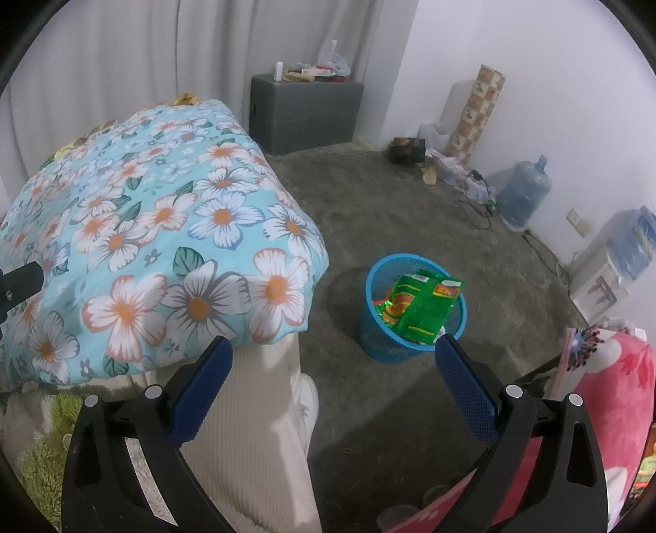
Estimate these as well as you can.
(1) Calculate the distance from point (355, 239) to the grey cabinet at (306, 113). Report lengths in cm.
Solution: 76.9 centimetres
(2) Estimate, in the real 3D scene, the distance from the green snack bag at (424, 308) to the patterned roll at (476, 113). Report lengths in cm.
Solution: 139.3 centimetres
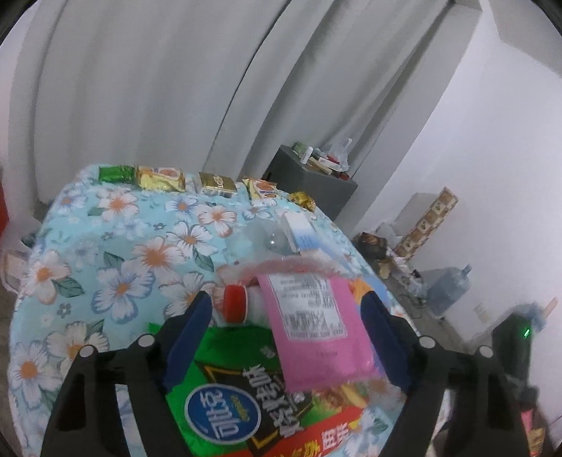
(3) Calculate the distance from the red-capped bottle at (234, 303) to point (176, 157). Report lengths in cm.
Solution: 104.0 centimetres
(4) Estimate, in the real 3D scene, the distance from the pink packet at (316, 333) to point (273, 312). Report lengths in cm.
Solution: 3.8 centimetres
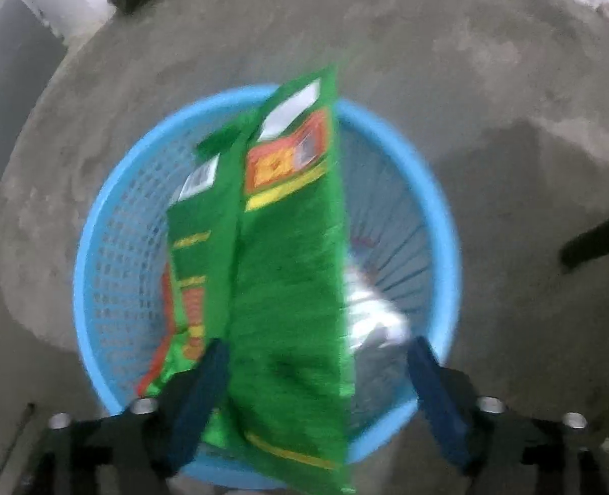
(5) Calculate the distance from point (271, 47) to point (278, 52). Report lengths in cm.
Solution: 0.8 centimetres
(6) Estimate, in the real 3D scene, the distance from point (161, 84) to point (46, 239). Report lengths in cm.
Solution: 13.3 centimetres
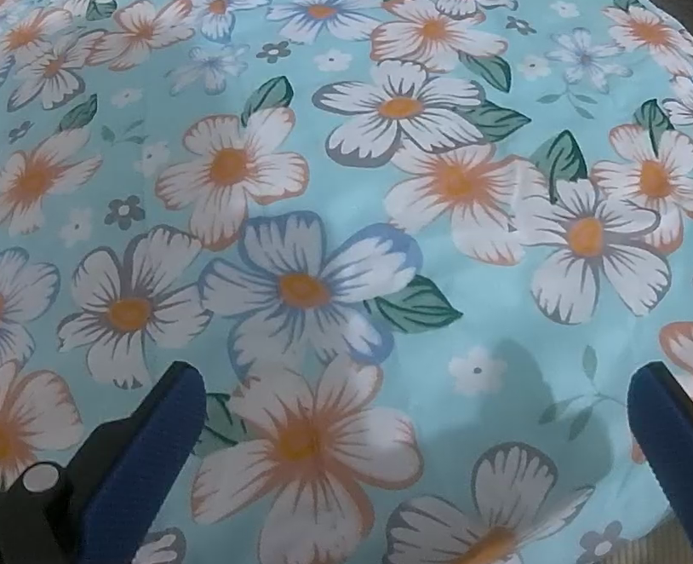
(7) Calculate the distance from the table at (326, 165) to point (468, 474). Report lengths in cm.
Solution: 13.5 centimetres
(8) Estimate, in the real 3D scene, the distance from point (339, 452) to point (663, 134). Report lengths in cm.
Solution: 21.1 centimetres
